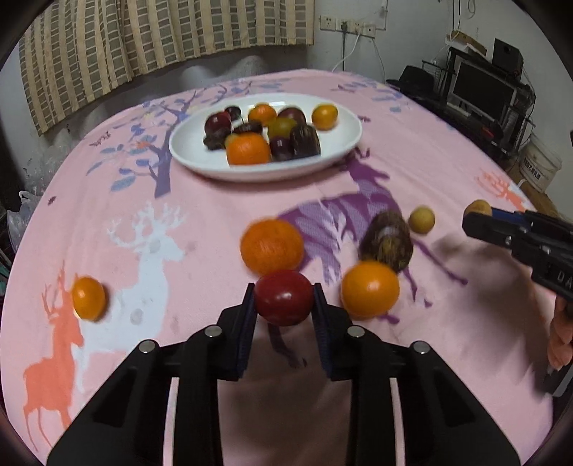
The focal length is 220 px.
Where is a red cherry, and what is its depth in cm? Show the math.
Pixel: (283, 293)
Opposite edges: (254, 298), (313, 298)
Size in the image = 313 - 254 = 59 px
True size ≈ 3.0 cm
Distance from the camera = focal length * true size / size in the image = 220 * 3.0 / 59 = 11.2 cm
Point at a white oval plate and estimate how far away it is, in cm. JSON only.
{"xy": [188, 148], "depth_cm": 25.8}
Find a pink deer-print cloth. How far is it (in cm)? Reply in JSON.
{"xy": [122, 215], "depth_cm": 20.3}
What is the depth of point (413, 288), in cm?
14.8
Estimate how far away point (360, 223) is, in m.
0.191
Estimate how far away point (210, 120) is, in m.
0.259
